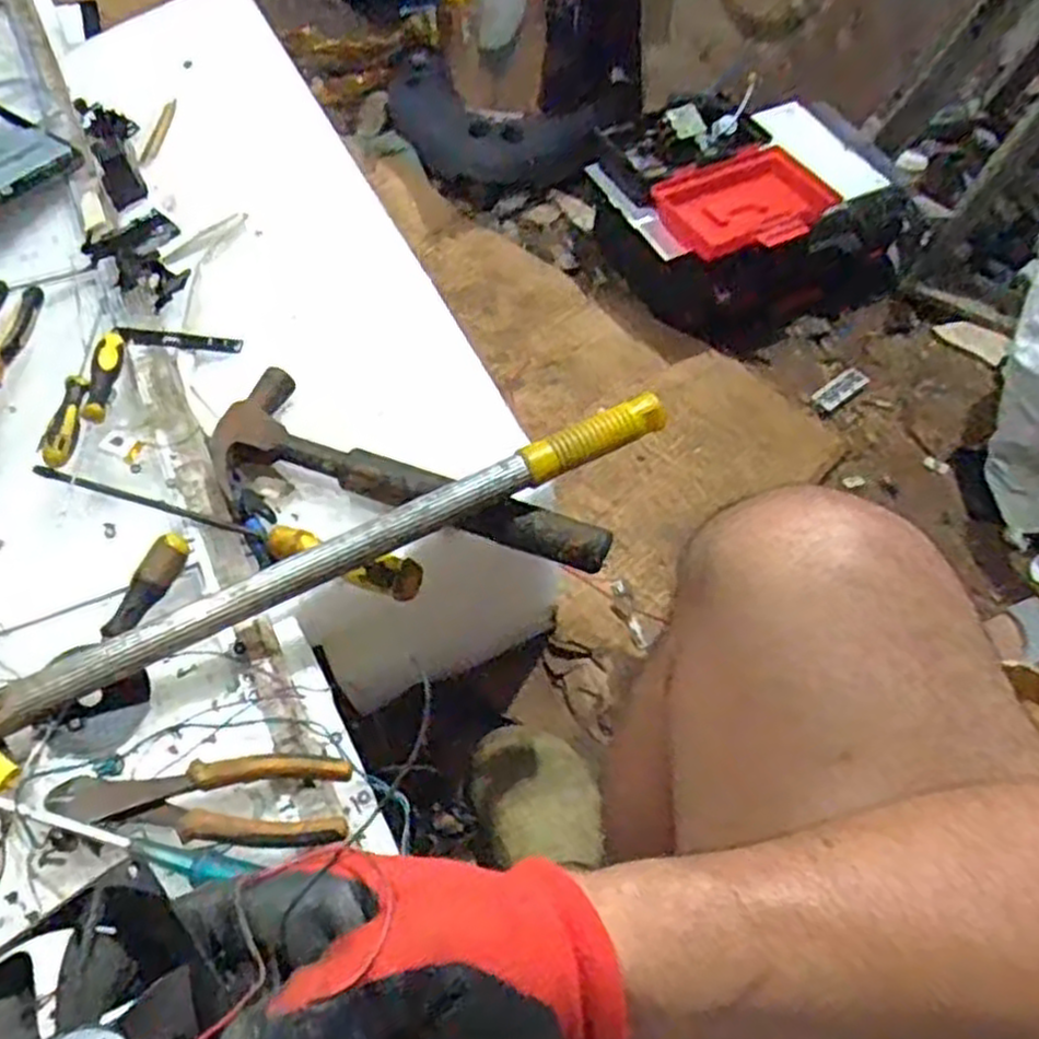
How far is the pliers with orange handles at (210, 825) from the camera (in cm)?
48.7
